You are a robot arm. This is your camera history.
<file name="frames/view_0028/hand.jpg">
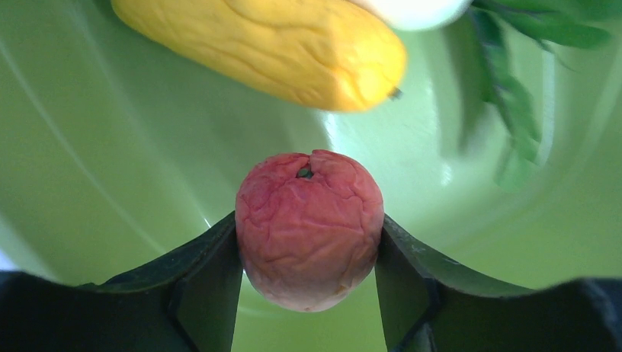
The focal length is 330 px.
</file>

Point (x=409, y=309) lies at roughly 8.8 cm from the camera.
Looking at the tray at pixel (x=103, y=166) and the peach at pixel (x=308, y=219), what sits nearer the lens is the peach.
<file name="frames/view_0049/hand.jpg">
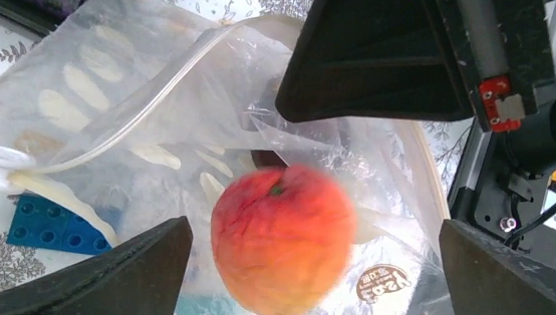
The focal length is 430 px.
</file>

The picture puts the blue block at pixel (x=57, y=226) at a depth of 29.3 cm.
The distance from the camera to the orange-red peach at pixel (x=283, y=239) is 17.0 cm.
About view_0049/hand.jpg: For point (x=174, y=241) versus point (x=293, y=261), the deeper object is point (x=293, y=261).
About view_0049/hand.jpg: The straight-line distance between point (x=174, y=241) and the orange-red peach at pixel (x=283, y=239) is 4.8 cm.
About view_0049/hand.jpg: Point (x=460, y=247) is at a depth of 12.2 cm.
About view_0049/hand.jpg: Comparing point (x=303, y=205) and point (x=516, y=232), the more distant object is point (x=516, y=232).
